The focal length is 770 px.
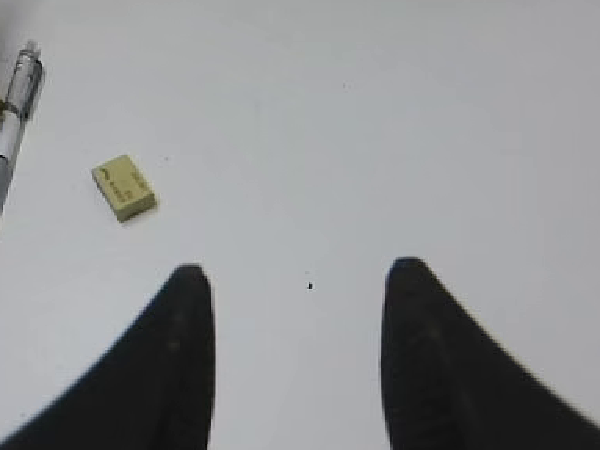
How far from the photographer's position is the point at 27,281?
0.37m

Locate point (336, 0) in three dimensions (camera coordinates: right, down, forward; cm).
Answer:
(2.3, -14.3, 48.3)

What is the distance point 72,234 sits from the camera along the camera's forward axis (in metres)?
0.39

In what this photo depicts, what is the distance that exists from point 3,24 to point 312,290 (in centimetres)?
26.3

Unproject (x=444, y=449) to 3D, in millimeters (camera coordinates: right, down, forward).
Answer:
(16, 25, 87)

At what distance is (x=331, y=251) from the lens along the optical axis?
1.251 ft

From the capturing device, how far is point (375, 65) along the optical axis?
1.482 feet

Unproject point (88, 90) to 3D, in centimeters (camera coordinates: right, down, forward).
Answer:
(-12.2, -7.8, 44.0)

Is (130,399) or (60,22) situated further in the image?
(60,22)

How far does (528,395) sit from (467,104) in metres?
0.37

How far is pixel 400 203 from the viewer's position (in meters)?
0.40

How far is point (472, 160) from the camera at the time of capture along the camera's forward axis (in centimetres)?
41.2

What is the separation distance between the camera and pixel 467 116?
0.43 metres

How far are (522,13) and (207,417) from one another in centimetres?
42.5

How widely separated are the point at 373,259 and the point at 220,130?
0.12 m

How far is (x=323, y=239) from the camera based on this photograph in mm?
386

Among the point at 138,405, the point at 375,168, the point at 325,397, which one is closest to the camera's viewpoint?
the point at 138,405

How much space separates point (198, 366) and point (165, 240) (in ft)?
0.94

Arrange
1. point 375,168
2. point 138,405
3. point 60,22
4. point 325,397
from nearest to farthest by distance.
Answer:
point 138,405, point 325,397, point 375,168, point 60,22

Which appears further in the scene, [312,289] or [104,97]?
[104,97]

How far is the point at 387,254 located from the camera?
38.1cm

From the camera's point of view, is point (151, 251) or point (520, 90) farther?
point (520, 90)

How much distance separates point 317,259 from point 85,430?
0.997 ft
